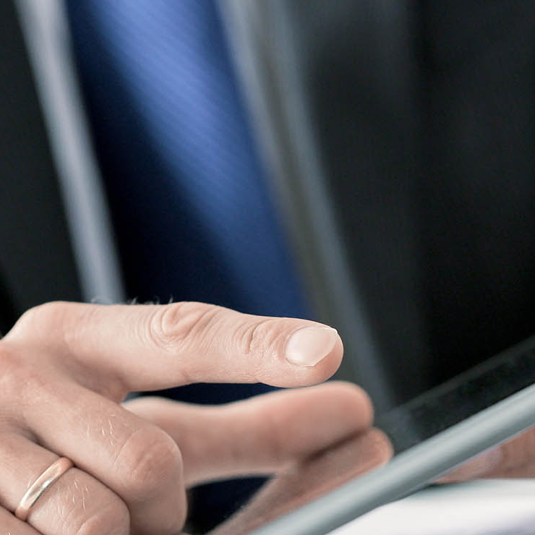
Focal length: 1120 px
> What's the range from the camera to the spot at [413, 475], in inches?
8.8 inches
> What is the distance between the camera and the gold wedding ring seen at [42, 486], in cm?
29.7 centimeters
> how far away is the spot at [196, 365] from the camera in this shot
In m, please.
0.295 meters
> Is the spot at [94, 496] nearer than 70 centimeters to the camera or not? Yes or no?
yes
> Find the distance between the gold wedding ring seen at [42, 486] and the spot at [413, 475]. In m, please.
0.116 meters
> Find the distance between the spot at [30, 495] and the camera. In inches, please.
11.7 inches
